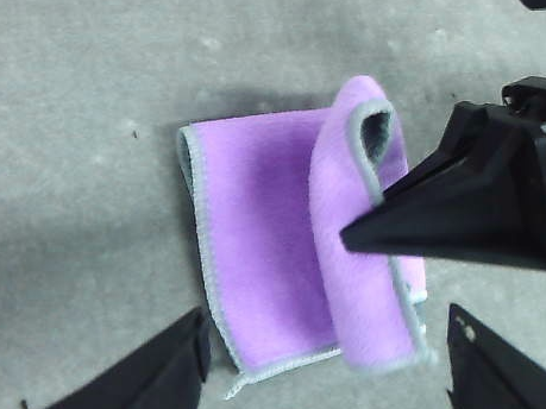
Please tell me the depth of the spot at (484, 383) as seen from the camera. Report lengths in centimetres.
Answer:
The camera is 9.7 cm from the spot at (484, 383).
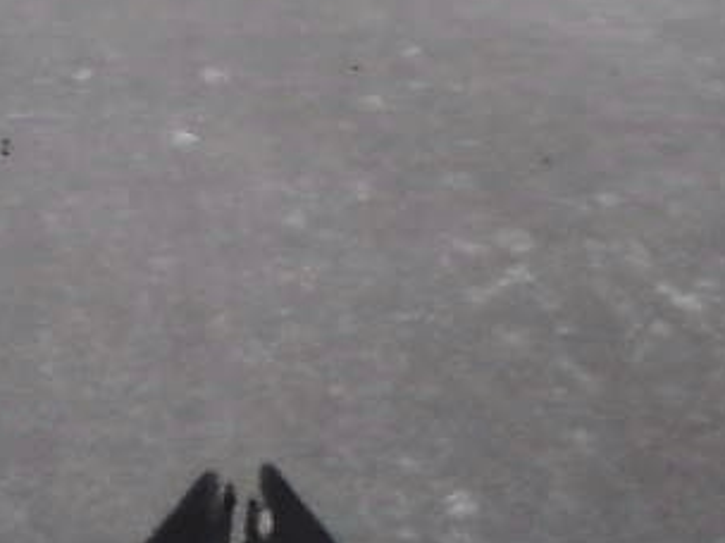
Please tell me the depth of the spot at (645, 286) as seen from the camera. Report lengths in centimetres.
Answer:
The camera is 41.2 cm from the spot at (645, 286).
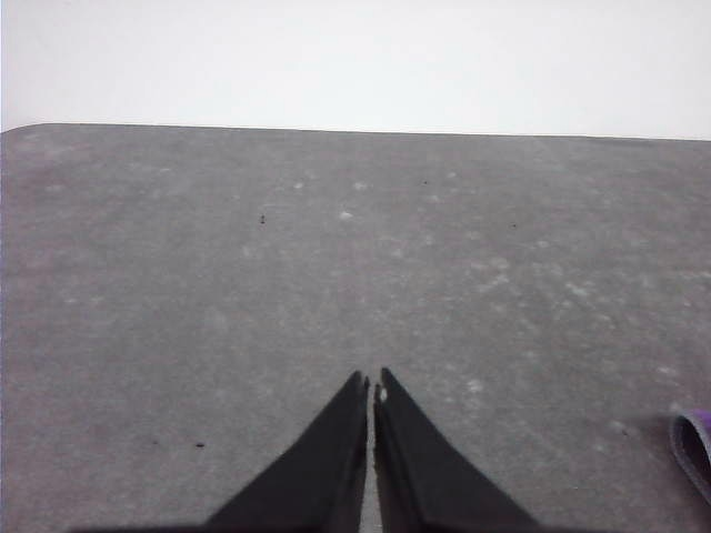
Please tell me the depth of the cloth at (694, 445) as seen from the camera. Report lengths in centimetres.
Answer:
The camera is 25.5 cm from the cloth at (694, 445).
